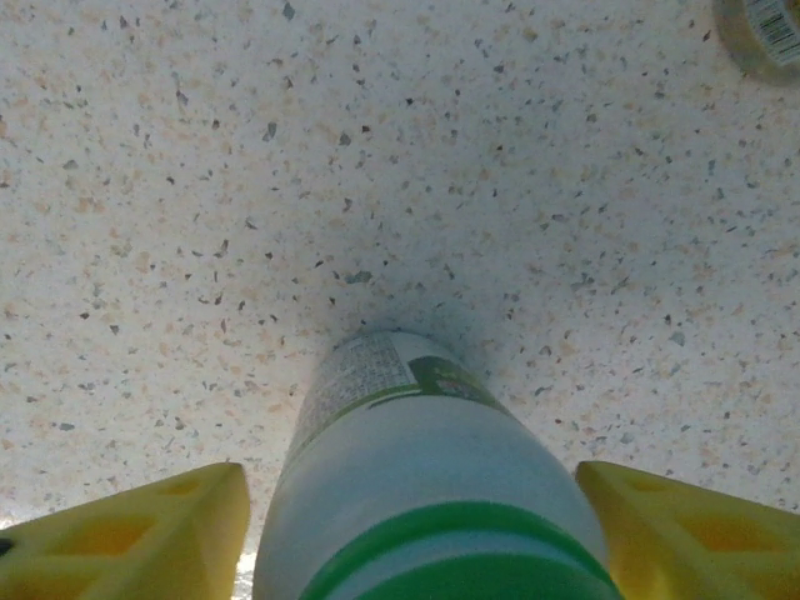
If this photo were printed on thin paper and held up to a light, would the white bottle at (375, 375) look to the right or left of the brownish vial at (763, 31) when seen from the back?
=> Right
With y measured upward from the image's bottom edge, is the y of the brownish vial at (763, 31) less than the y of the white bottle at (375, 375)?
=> No
